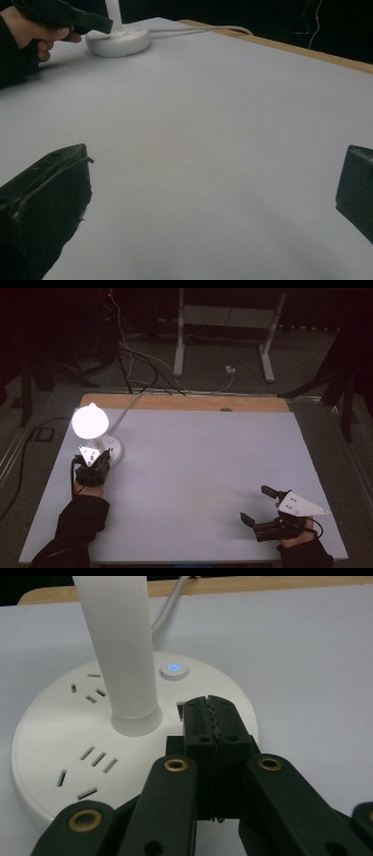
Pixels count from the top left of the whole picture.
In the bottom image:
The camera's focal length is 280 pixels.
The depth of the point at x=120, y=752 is 12.2 centimetres.
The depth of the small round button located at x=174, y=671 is 15.7 centimetres.
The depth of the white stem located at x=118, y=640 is 9.4 centimetres.
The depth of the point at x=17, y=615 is 27.5 centimetres.
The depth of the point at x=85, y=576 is 7.9 centimetres.
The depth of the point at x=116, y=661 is 10.1 centimetres.
